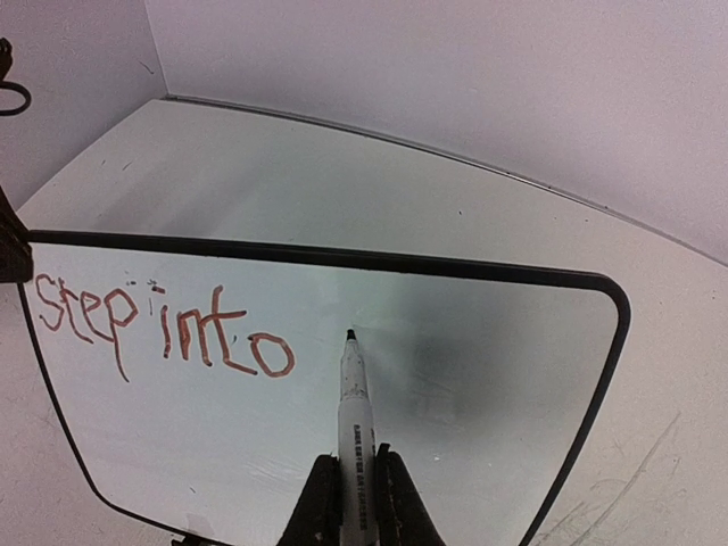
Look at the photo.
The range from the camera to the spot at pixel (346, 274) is 13.5 centimetres.
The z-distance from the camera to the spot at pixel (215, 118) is 59.7 centimetres.
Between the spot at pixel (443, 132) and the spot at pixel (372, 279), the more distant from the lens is the spot at pixel (443, 132).
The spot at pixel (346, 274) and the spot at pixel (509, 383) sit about 7.8 centimetres from each other.
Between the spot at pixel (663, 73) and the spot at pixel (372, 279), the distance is 44.2 centimetres.
